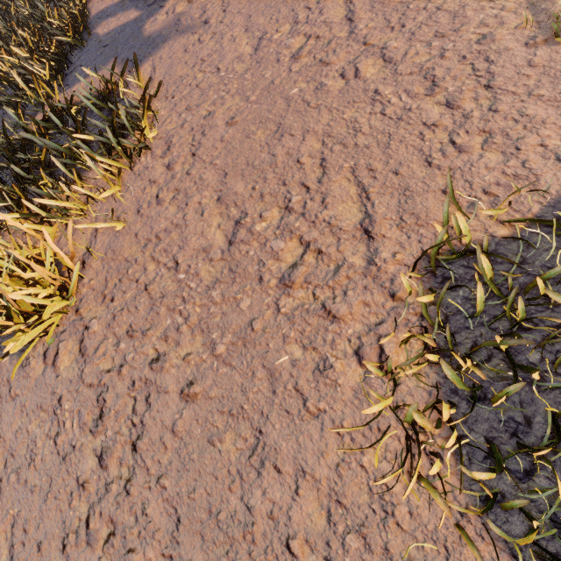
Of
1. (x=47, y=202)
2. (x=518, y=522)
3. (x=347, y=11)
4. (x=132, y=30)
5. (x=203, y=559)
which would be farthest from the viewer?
(x=132, y=30)

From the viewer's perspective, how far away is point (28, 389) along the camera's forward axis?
456 cm

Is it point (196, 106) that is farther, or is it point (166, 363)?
point (196, 106)

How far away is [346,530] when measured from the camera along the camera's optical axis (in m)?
2.74

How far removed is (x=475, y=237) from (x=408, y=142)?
1806mm

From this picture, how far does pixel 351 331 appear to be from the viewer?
3416mm

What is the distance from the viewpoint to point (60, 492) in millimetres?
3934

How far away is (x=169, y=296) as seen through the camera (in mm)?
4352

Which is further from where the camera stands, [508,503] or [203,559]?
[203,559]

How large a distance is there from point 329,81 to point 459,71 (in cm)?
212

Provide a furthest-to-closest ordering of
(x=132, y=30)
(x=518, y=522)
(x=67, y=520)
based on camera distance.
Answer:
(x=132, y=30), (x=67, y=520), (x=518, y=522)

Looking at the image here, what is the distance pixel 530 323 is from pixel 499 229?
3.79 ft

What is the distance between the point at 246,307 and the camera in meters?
3.93

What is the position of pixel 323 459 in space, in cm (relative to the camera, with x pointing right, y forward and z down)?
(45, 300, 192)

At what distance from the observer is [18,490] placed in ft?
13.7

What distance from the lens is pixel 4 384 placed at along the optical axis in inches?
187

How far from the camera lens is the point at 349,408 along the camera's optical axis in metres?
3.11

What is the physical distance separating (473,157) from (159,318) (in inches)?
198

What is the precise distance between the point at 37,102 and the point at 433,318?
12.3 meters

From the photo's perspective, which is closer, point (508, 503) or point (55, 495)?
point (508, 503)

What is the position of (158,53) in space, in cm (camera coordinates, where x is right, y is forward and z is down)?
(-334, 766, -619)

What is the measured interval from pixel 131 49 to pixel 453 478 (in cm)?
1196

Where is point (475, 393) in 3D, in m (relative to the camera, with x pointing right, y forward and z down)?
(1.93, 2.77, 1.11)
